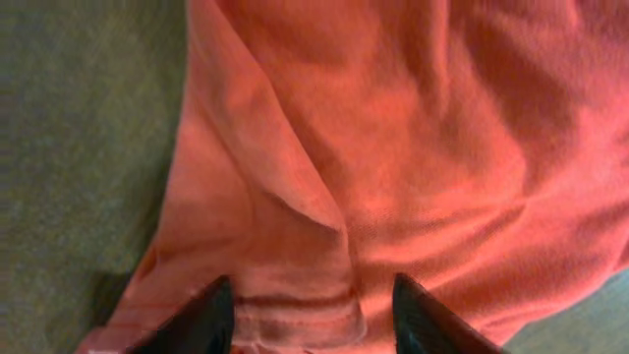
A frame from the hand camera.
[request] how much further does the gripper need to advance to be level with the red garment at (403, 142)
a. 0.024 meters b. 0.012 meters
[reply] a.
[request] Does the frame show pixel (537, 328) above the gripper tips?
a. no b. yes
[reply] a.
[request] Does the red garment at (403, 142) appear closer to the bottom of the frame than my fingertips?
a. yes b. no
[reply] b.
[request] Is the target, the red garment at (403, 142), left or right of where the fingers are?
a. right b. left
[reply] a.
